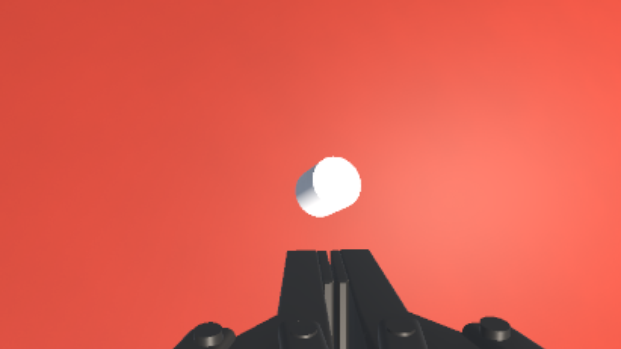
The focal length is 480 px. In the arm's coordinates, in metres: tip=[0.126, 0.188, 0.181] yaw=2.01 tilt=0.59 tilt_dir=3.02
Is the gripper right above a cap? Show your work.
Cap: at (328, 186)
Going straight down, the gripper lands at: (238, 299)
Gap right in the image ≈ 0.033 m
Gap up in the image ≈ 0.045 m
Image right, in the arm's axes = (cos(yaw), sin(yaw)) = (cos(2.01), sin(2.01)) = (-0.425, 0.905)
Image up, in the arm's axes = (-sin(yaw), cos(yaw)) = (-0.905, -0.425)
Move = gap right × image right + gap up × image up = 0.033 × (-0.425, 0.905) + 0.045 × (-0.905, -0.425) = (-0.055, 0.011) m
New position = tip + move = (0.126, 0.188) + (-0.055, 0.011) = (0.071, 0.199) m
Length of the move = √((-0.055)² + 0.011²) = 0.056 m
Lined up (within 0.02 m)? 0.056 ≥ 0.02, so no
